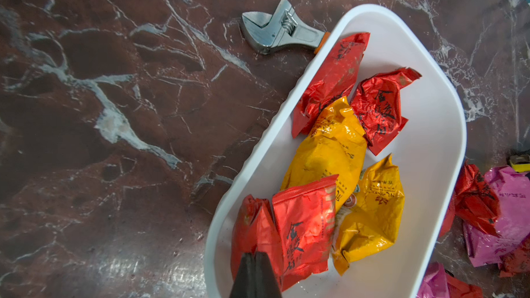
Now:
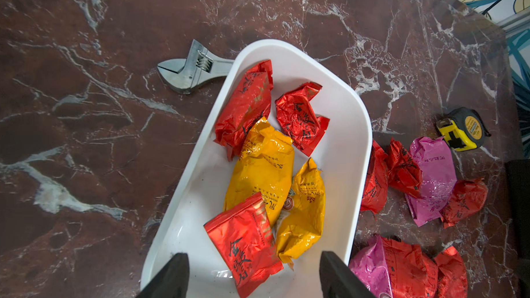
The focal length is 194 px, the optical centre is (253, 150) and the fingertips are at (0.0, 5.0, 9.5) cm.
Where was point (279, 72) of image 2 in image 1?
[370, 52]
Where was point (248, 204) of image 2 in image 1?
[321, 185]
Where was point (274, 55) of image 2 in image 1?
[375, 28]
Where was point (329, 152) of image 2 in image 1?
[397, 157]
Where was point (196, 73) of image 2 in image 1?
[280, 33]
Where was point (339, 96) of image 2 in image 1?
[434, 92]
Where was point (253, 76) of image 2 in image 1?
[350, 45]
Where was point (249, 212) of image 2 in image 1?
[318, 195]
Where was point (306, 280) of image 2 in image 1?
[352, 289]
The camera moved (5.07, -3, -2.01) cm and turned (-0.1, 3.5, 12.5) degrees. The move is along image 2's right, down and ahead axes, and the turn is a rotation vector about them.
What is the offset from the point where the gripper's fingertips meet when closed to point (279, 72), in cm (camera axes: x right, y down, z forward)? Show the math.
In image 1: (370, 52)
Lens distortion: small
Without the rotation = (370, 52) rotated by (0.1, -3.5, -12.5) degrees = (332, 33)
Shift in x = 332 - 279 = 53 px
Pixels from centre = 332 - 253 = 79 px
Depth = (focal length · move right - pixels from centre · move ahead) / shift = (194 · 5.07 - 79 · (-2.01)) / 53 = (983.58 - (-158.79)) / 53 = 1142.37 / 53 = 21.6 cm
Right of the camera ≈ 2.9 cm
Down from the camera ≈ -8.1 cm
From the fingertips = (right, down, depth) - fingertips = (2.9, -8.1, 21.6) - (0.0, 5.0, 9.5) = (2.9, -13.1, 12.1) cm
Would closing now pinch that exact spot? no
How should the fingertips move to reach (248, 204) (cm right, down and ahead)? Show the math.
In image 1: (321, 185)
Lens distortion: small
Without the rotation = (321, 185) rotated by (0.1, -3.5, -12.5) degrees = (314, 170)
Shift in x = 314 - 248 = 66 px
Pixels from centre = 314 - 253 = 61 px
Depth = (focal length · move right - pixels from centre · move ahead) / shift = (194 · 5.07 - 61 · (-2.01)) / 66 = (983.58 - (-122.61)) / 66 = 1106.19 / 66 = 16.8 cm
Right of the camera ≈ -0.4 cm
Down from the camera ≈ 4.3 cm
From the fingertips = (right, down, depth) - fingertips = (-0.4, 4.3, 16.8) - (0.0, 5.0, 9.5) = (-0.4, -0.7, 7.3) cm
Would closing now pinch that exact spot? no
